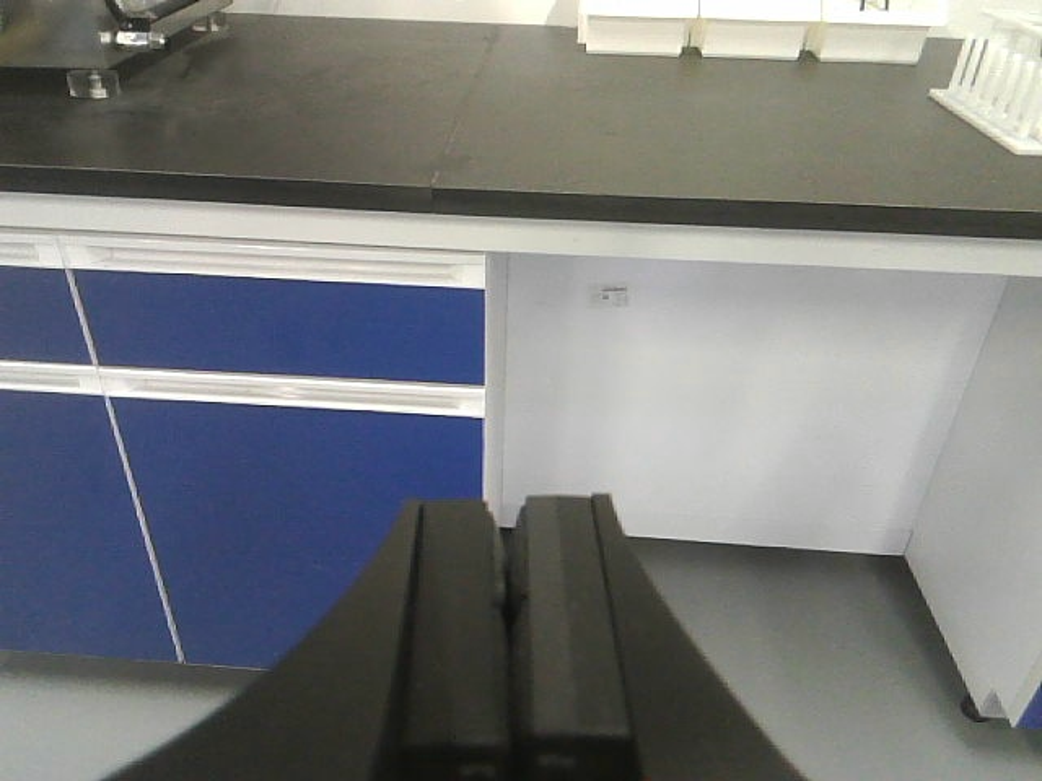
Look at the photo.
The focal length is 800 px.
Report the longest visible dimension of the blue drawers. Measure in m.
0.385
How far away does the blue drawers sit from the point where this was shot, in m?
0.780
